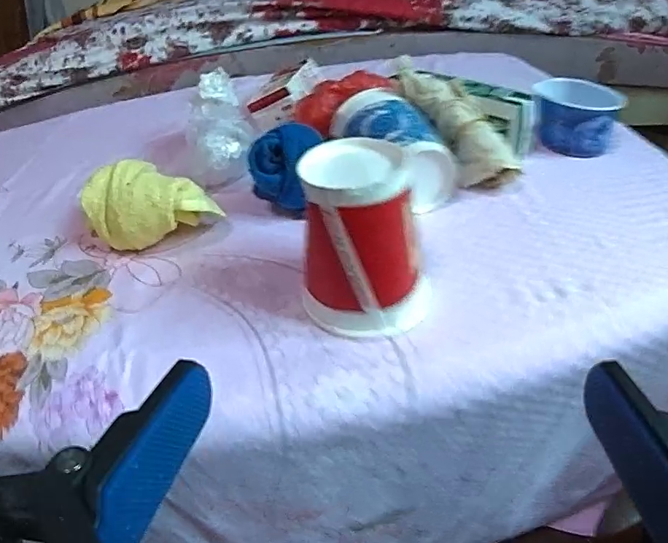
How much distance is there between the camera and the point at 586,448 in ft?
0.977

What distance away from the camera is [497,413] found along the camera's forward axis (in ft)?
0.715

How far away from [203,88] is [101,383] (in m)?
0.261

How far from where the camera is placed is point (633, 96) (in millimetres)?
757

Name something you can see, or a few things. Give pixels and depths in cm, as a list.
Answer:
- green box [509, 112]: 31.4 cm
- blue wad [276, 166]: 28.8 cm
- yellow wad [141, 204]: 26.5 cm
- crumpled wrapper [472, 126]: 29.6 cm
- bed [407, 24]: 63.4 cm
- upside-down red paper cup [361, 243]: 19.5 cm

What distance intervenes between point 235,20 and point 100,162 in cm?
34.6

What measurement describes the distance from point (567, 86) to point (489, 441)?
332 mm

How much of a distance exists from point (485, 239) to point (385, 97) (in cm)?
12.9

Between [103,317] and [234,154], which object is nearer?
[103,317]

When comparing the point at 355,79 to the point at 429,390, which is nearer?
the point at 429,390

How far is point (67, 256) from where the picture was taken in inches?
11.91

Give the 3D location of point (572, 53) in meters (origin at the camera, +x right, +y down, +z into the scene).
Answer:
(0.439, -0.407, 0.678)

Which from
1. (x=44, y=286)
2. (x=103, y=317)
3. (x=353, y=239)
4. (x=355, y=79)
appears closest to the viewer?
(x=353, y=239)

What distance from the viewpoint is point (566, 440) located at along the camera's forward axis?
0.270 m

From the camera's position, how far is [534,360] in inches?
8.16

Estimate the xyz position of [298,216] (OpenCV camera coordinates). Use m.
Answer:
(-0.025, -0.039, 0.315)

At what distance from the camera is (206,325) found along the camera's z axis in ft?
0.794

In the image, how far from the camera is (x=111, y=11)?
1114 millimetres
